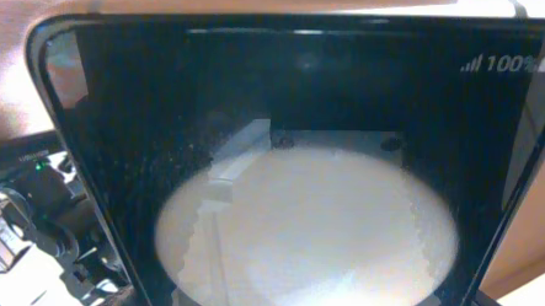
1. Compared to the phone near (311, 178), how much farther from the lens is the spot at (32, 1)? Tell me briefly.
The depth of the spot at (32, 1) exceeds that of the phone near (311, 178) by 274 mm.
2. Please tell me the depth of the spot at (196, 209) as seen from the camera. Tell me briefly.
Seen from the camera, the spot at (196, 209) lies at a depth of 73 mm.
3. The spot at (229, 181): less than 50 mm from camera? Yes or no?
no
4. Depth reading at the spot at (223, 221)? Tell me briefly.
The z-distance from the camera to the spot at (223, 221) is 74 mm.
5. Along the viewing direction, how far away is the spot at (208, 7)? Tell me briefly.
Relative to the camera, the spot at (208, 7) sits at a depth of 54 mm.
